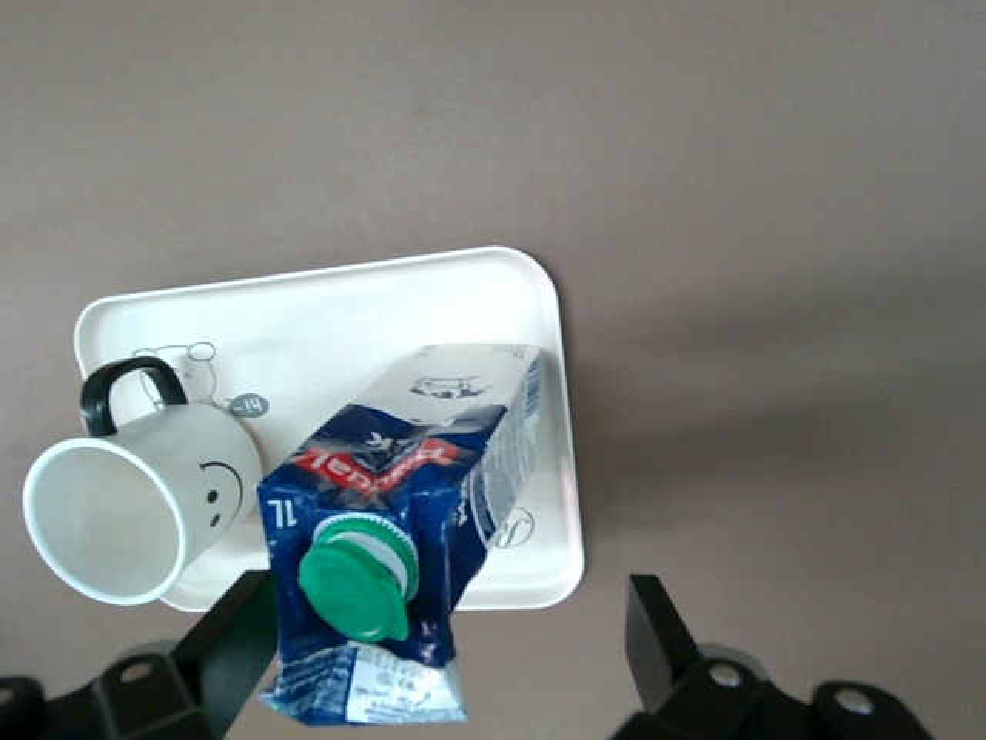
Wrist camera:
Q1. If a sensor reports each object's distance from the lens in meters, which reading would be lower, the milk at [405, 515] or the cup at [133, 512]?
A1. the milk

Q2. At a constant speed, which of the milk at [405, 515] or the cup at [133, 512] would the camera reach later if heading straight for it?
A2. the cup

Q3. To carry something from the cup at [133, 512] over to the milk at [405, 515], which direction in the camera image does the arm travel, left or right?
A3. right

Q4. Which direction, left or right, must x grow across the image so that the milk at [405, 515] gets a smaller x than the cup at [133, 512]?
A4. left

